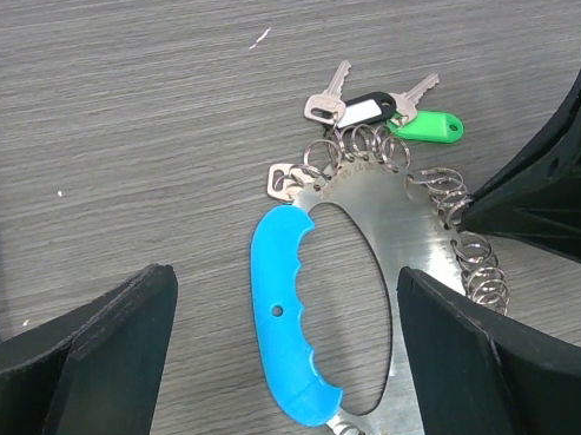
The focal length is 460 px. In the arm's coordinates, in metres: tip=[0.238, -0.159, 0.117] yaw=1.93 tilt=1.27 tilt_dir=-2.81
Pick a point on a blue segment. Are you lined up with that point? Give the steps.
Blue segment: at (299, 389)
Where the gripper would land, going straight down: (274, 331)
Gap right in the picture ≈ 0.013 m
Gap up in the picture ≈ -0.028 m
Picture right, in the arm's axes = (cos(yaw), sin(yaw)) = (cos(1.93), sin(1.93)) = (-0.352, 0.936)
Picture up, in the arm's axes = (-sin(yaw), cos(yaw)) = (-0.936, -0.352)
Move = gap right × picture right + gap up × picture up = 0.013 × (-0.352, 0.936) + (-0.028) × (-0.936, -0.352) = (0.022, 0.022) m
New position = tip + move = (0.238, -0.159) + (0.022, 0.022) = (0.260, -0.137) m
Length of the move = √(0.022² + 0.022²) = 0.031 m
Lined up (within 0.02 m)? 0.031 ≥ 0.02, so no
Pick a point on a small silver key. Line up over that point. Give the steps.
Small silver key: at (325, 109)
Where the gripper would land, going straight down: (274, 331)
Gap right in the picture ≈ 0.031 m
Gap up in the picture ≈ 0.136 m
Picture right, in the arm's axes = (cos(yaw), sin(yaw)) = (cos(1.93), sin(1.93)) = (-0.352, 0.936)
Picture up, in the arm's axes = (-sin(yaw), cos(yaw)) = (-0.936, -0.352)
Move = gap right × picture right + gap up × picture up = 0.031 × (-0.352, 0.936) + 0.136 × (-0.936, -0.352) = (-0.138, -0.019) m
New position = tip + move = (0.238, -0.159) + (-0.138, -0.019) = (0.100, -0.178) m
Length of the move = √((-0.138)² + (-0.019)²) = 0.139 m
Already lined up (within 0.02 m)? 0.139 ≥ 0.02, so no
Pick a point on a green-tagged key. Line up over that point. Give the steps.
Green-tagged key: at (430, 126)
Where the gripper would land, going straight down: (274, 331)
Gap right in the picture ≈ 0.096 m
Gap up in the picture ≈ 0.124 m
Picture right, in the arm's axes = (cos(yaw), sin(yaw)) = (cos(1.93), sin(1.93)) = (-0.352, 0.936)
Picture up, in the arm's axes = (-sin(yaw), cos(yaw)) = (-0.936, -0.352)
Move = gap right × picture right + gap up × picture up = 0.096 × (-0.352, 0.936) + 0.124 × (-0.936, -0.352) = (-0.150, 0.046) m
New position = tip + move = (0.238, -0.159) + (-0.150, 0.046) = (0.088, -0.113) m
Length of the move = √((-0.150)² + 0.046²) = 0.157 m
Already lined up (within 0.02 m)? 0.157 ≥ 0.02, so no
